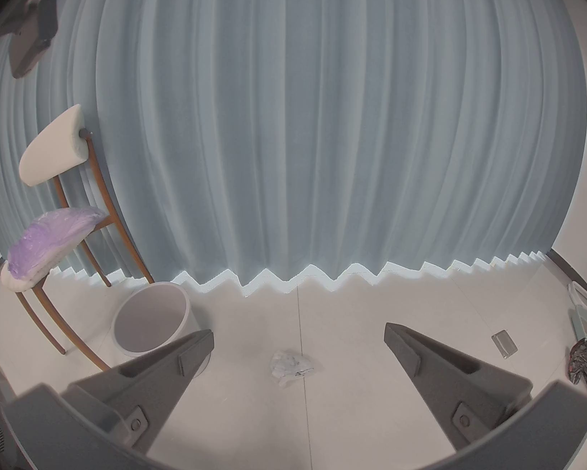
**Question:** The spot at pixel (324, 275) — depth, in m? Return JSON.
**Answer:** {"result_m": 0.80}

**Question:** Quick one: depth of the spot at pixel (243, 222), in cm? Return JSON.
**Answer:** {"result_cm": 63}

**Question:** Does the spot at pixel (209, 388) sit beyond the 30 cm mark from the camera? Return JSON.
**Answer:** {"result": true}

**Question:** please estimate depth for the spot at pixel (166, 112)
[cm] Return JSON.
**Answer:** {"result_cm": 43}

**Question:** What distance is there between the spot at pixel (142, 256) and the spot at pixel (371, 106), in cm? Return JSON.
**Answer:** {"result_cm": 93}

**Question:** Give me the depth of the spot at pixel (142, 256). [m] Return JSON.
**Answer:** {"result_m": 0.62}

